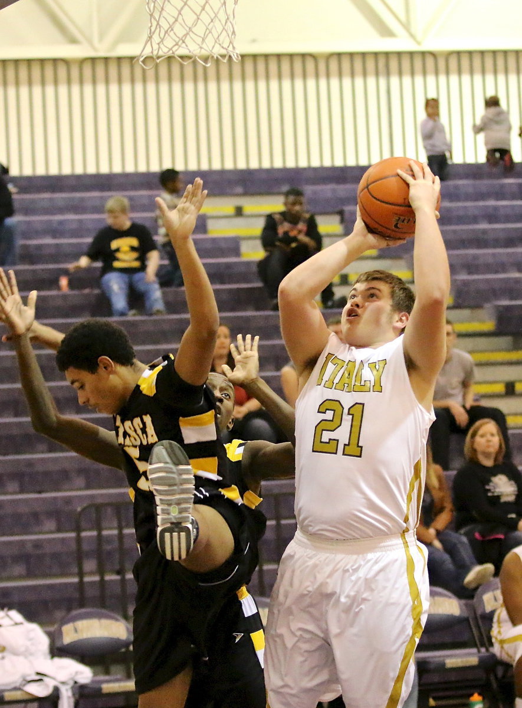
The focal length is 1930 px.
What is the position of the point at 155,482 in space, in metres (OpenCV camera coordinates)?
(-0.35, 0.43, 6.41)

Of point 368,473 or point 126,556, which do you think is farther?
point 126,556

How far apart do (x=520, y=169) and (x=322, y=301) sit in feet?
26.6

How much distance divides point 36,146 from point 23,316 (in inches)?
835

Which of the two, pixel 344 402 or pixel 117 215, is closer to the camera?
pixel 344 402

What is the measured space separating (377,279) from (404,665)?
5.19ft

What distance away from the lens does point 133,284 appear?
1962cm

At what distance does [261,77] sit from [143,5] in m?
2.19

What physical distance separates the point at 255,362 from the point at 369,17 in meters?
22.0

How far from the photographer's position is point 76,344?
23.1ft

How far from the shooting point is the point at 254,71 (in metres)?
29.5

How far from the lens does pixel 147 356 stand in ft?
60.1

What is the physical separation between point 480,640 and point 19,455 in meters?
5.43

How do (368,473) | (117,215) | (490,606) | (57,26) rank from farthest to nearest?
1. (57,26)
2. (117,215)
3. (490,606)
4. (368,473)

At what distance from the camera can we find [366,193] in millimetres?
7086

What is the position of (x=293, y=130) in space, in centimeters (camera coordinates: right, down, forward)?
(50, -342, 2956)

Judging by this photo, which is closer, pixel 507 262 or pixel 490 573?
pixel 490 573

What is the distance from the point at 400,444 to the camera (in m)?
6.87

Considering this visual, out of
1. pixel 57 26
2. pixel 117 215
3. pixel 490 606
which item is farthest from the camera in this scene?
pixel 57 26

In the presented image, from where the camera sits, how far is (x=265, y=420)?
14695mm

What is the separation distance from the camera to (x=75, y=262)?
2158 cm

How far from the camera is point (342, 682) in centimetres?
659

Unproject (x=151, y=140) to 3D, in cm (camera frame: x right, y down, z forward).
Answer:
(-164, -322, 2912)
